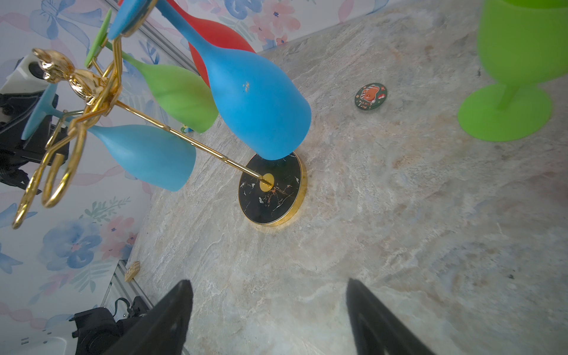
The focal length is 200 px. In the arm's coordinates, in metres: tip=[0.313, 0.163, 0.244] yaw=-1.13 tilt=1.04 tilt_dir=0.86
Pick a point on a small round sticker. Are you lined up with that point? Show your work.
Small round sticker: at (370, 95)
Going straight down, the gripper lands at: (363, 281)
Error right in the image ≈ 0.066 m
Error up in the image ≈ 0.267 m
Image right, in the arm's axes = (cos(yaw), sin(yaw)) = (cos(-1.13), sin(-1.13)) = (0.427, -0.904)
Image up, in the arm's axes = (-sin(yaw), cos(yaw)) = (0.904, 0.427)
Move = error right · image right + error up · image up = 0.066 · (0.427, -0.904) + 0.267 · (0.904, 0.427) = (0.270, 0.054) m
New position = tip + move = (0.313, 0.163) + (0.270, 0.054) = (0.583, 0.217) m
Distance to move = √(0.270² + 0.054²) = 0.275 m
Lined up (within 0.02 m)? 0.275 ≥ 0.02, so no
